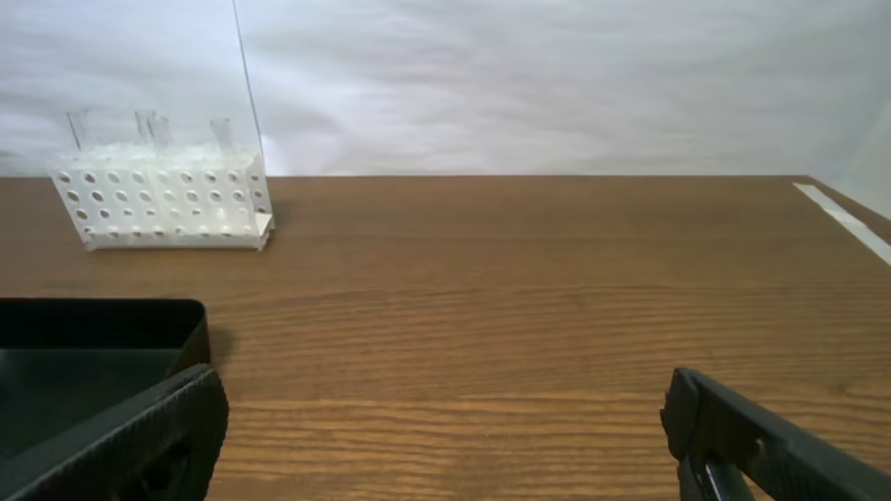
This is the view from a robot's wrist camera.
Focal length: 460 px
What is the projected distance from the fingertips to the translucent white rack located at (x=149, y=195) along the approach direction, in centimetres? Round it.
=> 30 centimetres
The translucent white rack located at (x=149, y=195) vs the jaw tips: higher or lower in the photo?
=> higher
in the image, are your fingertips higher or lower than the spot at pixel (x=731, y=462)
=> higher
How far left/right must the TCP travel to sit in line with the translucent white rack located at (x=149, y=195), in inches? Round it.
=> 12 inches left
